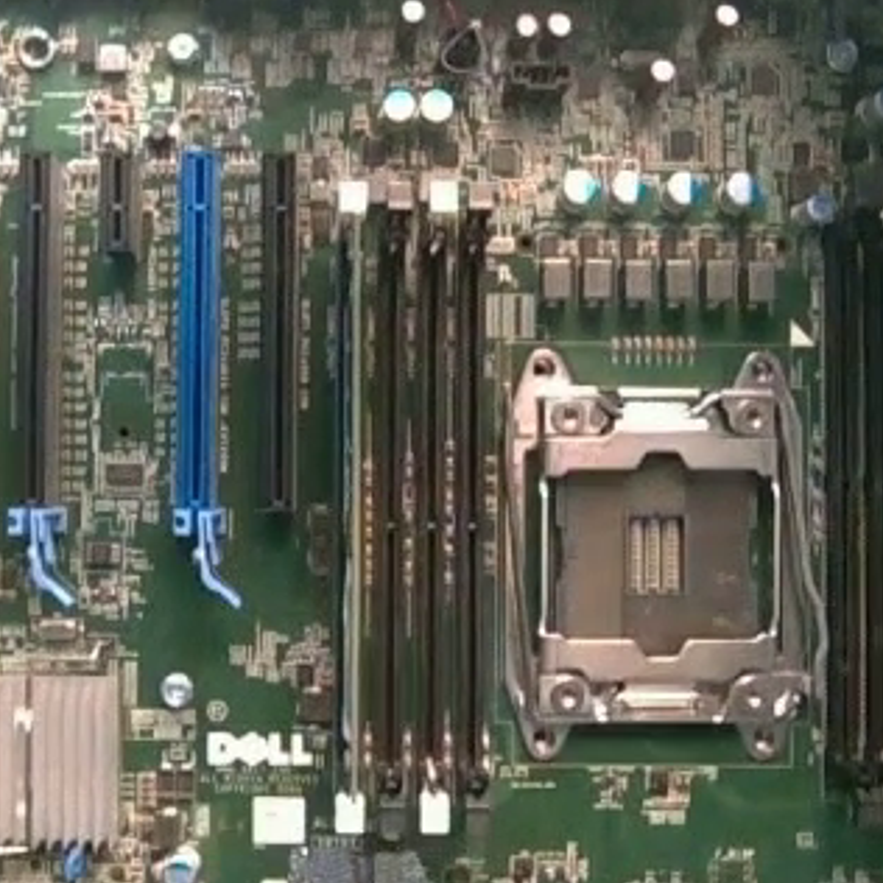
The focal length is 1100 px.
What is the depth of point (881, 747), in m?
0.272
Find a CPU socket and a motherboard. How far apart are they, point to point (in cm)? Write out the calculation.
CPU socket: pixel (649, 563), depth ≈ 27.8 cm
Motherboard: pixel (400, 431), depth ≈ 27.9 cm
Gap in the image plane ≈ 7.1 cm
Depth gap = 27.9 - 27.8 = 0.1 cm
Total distance = sqrt(gap in the image plane^2 + depth gap^2) = sqrt(7.1^2 + 0.1^2) = 7.1 cm
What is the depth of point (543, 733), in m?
0.280
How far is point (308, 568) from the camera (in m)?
0.281
